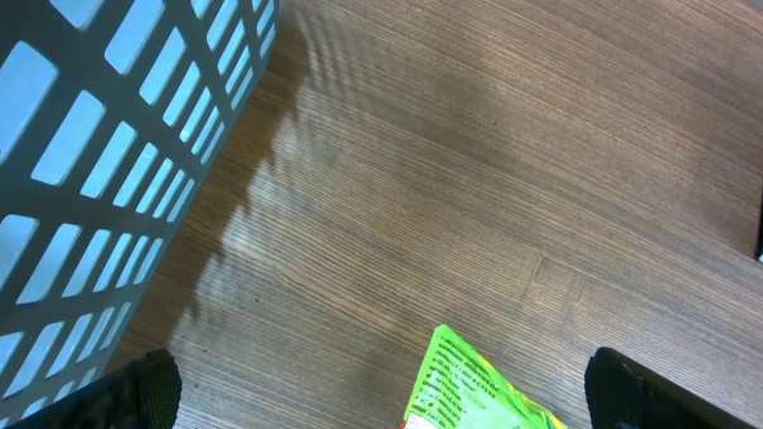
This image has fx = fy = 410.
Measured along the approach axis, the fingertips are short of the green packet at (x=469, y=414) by 10.3 cm.
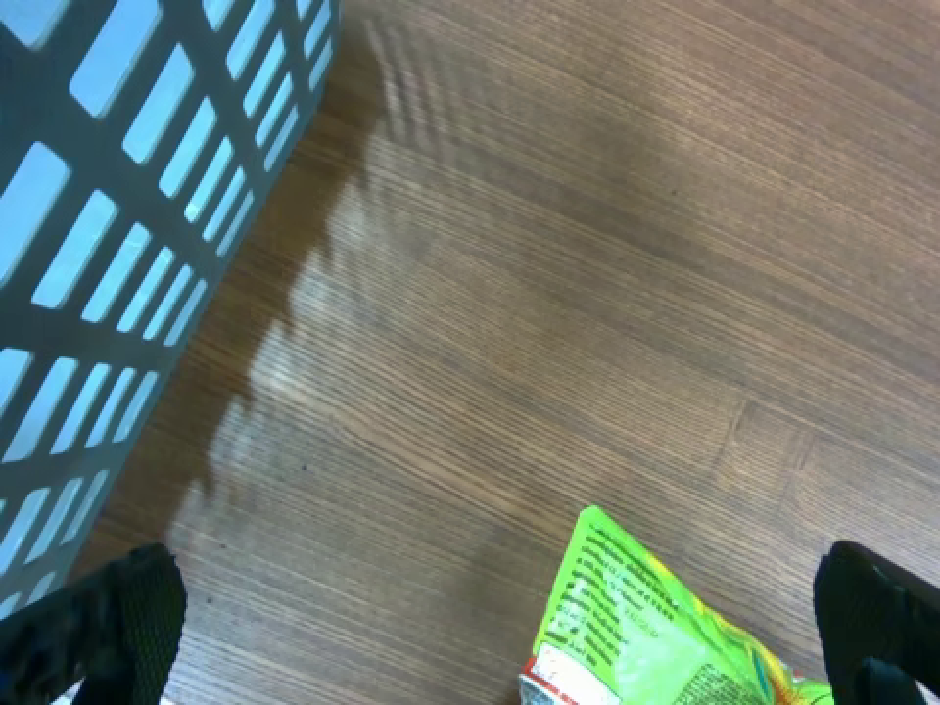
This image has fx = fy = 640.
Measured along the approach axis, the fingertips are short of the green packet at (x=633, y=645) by 10.4 cm.
